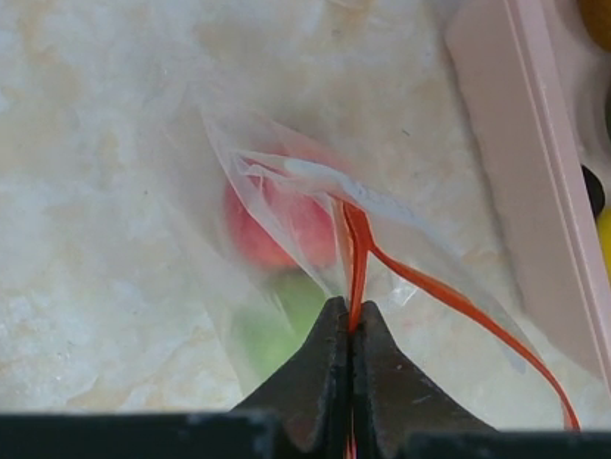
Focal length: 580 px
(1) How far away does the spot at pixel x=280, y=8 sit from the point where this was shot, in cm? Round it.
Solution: It's 38 centimeters away.
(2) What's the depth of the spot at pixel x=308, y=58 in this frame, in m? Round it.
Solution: Maybe 0.39 meters.
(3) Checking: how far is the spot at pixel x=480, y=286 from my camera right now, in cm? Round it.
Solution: About 41 centimeters from the camera.
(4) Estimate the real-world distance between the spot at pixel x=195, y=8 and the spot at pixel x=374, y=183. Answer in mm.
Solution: It comes to 163 millimeters.
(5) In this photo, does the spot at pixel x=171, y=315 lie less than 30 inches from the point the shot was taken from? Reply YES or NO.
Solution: YES.
